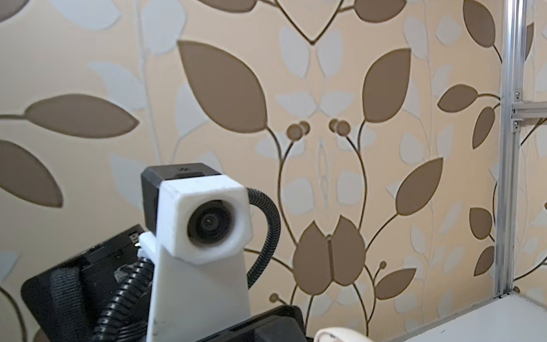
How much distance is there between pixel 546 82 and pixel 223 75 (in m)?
0.645

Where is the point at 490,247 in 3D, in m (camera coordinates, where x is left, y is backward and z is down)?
(-0.548, -0.754, 0.178)

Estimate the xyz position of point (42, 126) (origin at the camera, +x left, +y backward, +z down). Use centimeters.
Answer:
(27.6, -53.8, -4.7)

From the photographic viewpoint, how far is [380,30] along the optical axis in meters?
0.629

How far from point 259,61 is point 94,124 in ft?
0.787

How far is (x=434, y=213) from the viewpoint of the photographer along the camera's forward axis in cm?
69.9

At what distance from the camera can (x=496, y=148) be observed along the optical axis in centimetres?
72.6

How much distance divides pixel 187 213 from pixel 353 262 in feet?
1.854

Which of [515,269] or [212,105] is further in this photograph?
[515,269]

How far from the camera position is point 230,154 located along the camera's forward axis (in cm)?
59.0

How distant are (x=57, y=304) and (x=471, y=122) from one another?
2.474 ft

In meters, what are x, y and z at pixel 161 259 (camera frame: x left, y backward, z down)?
(0.046, -0.165, 0.037)

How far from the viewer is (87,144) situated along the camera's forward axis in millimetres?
549

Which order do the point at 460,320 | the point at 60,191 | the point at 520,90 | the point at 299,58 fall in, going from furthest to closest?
the point at 520,90 → the point at 460,320 → the point at 299,58 → the point at 60,191

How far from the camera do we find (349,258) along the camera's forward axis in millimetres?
658

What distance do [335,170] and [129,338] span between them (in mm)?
488

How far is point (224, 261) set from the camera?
179mm

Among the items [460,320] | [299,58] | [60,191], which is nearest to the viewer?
[60,191]

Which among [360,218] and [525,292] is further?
[525,292]

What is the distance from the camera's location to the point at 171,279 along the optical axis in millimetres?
169

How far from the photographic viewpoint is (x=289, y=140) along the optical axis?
60.9 cm

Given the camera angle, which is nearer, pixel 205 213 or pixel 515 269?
pixel 205 213

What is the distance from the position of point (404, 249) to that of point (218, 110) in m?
0.445
